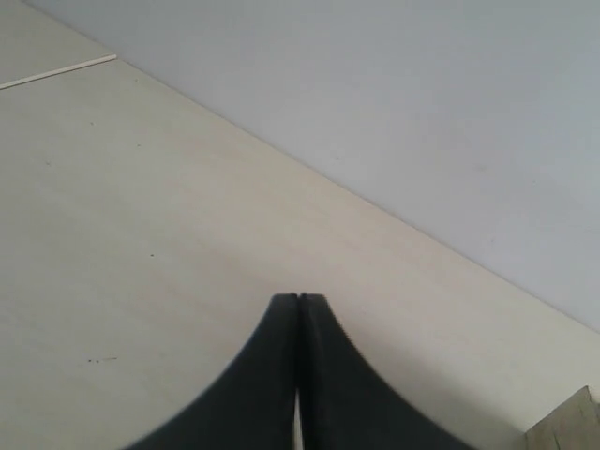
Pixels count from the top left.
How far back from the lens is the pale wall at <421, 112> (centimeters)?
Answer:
59.6
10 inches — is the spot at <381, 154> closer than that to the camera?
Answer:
Nope
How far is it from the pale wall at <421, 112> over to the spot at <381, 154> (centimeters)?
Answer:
7.7
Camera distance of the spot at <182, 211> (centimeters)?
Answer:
46.0
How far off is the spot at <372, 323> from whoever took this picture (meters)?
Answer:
0.458
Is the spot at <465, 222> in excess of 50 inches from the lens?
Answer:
Nope
